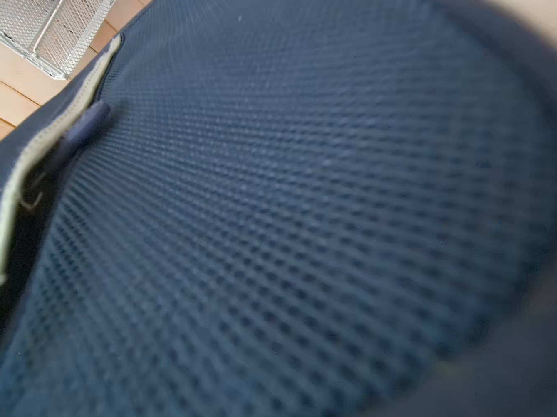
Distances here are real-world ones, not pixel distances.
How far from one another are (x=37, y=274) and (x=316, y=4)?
0.078m

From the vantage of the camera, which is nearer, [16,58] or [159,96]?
[159,96]

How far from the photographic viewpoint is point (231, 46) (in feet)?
0.211

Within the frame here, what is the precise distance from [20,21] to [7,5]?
2.0 cm

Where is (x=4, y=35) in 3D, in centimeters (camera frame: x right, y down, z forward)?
(-37.0, -22.0, 32.5)

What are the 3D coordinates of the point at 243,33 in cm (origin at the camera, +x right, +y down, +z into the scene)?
(-0.9, -3.9, 6.4)

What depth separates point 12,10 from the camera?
0.325m

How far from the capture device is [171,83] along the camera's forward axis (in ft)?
0.228

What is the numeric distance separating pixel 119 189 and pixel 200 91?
0.091 feet

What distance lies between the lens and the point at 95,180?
0.202ft

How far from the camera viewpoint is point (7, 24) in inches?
12.83

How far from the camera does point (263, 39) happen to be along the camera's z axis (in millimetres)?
60

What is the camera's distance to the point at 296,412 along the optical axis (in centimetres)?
4.0

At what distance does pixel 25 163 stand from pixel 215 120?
0.052 metres

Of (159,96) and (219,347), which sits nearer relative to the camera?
(219,347)

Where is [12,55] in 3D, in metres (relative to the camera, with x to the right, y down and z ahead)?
(-0.435, -0.236, 0.396)

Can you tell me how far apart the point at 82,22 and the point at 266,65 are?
0.496 m

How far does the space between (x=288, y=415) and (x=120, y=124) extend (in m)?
0.073

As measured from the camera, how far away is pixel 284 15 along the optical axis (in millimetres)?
60

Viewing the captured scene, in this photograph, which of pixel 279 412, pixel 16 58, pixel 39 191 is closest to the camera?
pixel 279 412

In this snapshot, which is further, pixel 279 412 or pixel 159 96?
pixel 159 96

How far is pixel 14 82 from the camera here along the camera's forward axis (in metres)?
0.410

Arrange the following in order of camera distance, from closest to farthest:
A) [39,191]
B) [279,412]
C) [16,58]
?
[279,412]
[39,191]
[16,58]
